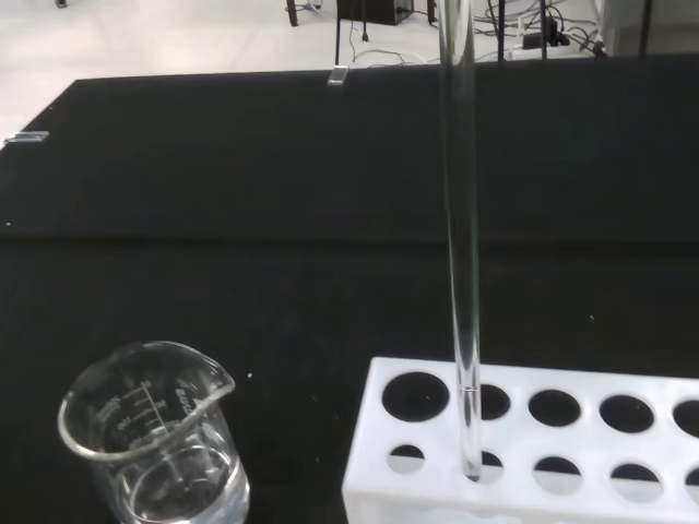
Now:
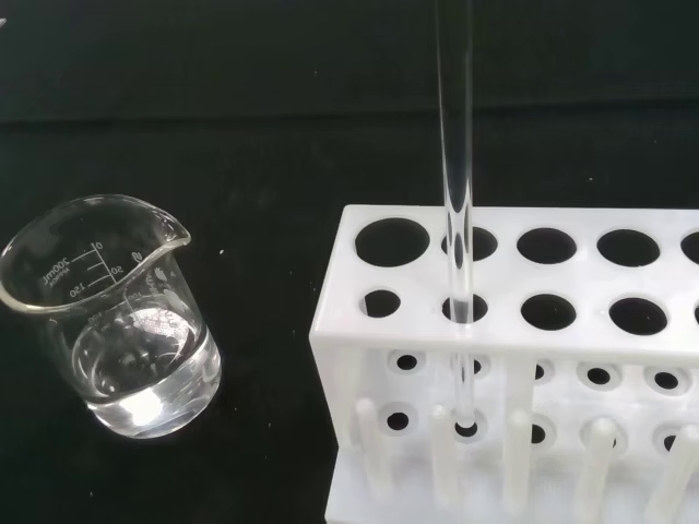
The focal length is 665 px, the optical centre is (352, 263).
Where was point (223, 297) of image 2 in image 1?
[251, 422]
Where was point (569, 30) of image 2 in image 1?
[569, 168]
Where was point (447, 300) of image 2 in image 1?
[466, 458]
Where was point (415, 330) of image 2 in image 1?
[440, 489]
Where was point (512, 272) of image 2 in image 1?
[524, 432]
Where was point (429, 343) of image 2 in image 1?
[453, 503]
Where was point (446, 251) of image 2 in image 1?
[464, 408]
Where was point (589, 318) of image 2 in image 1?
[593, 483]
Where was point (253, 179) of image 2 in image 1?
[280, 303]
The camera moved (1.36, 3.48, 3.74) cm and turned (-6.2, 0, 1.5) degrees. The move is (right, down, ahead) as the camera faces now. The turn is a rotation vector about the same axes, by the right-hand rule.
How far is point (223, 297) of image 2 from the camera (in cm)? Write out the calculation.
Same point in image 1: (251, 422)
Lens distortion: small
With the camera's turn undone = (251, 422) rotated by (6.2, 0, -1.5) degrees = (256, 350)
Disparity in y = 350 − 297 = 53 px
Pixels from centre = 350 − 263 = 87 px
Depth = (focal length × move down − pixels from centre × move ahead) / disparity = (665 × 3.48 − 87 × 3.74) / 53 = (2314.2 − 325.38) / 53 = 1988.82 / 53 = 37.5 cm
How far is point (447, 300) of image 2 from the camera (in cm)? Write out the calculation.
Same point in image 1: (466, 458)
Lens distortion: small
With the camera's turn undone = (466, 458) rotated by (6.2, 0, -1.5) degrees = (467, 379)
Disparity in y = 379 − 300 = 79 px
Pixels from centre = 379 − 263 = 116 px
Depth = (focal length × move down − pixels from centre × move ahead) / disparity = (665 × 3.48 − 116 × 3.74) / 79 = (2314.2 − 433.84) / 79 = 1880.36 / 79 = 23.8 cm
